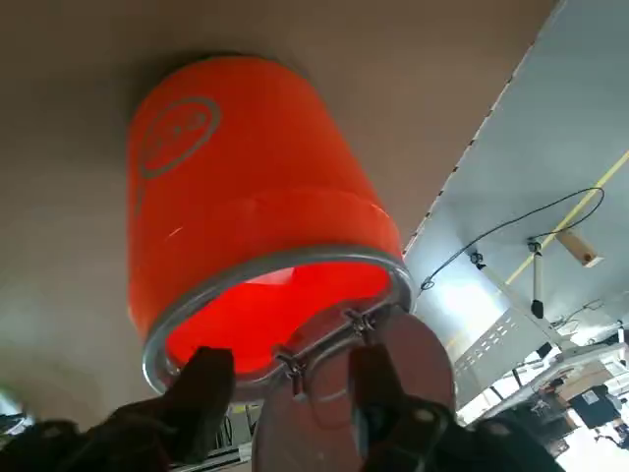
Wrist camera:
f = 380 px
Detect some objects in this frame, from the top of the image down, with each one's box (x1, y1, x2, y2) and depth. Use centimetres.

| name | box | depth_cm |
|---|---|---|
| orange canister | [128, 56, 407, 389] | 18.0 |
| wooden block | [556, 230, 603, 267] | 226.6 |
| black cable | [551, 290, 629, 329] | 367.9 |

